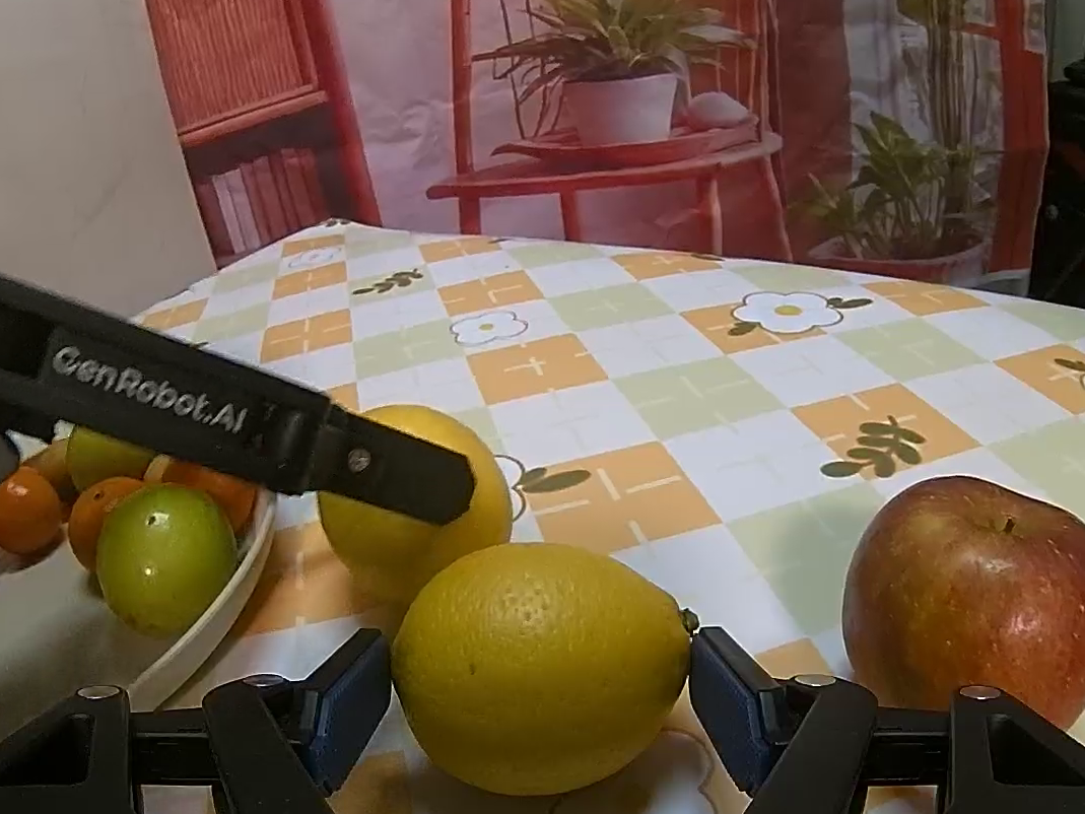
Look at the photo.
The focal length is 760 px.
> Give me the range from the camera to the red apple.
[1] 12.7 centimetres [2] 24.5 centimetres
[1] 12.7 centimetres
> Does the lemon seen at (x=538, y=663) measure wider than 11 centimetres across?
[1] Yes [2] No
[2] No
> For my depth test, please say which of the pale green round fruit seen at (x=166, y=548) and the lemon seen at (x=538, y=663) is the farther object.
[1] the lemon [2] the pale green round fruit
[2] the pale green round fruit
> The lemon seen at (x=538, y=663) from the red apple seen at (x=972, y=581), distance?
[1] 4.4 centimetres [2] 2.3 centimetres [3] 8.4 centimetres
[3] 8.4 centimetres
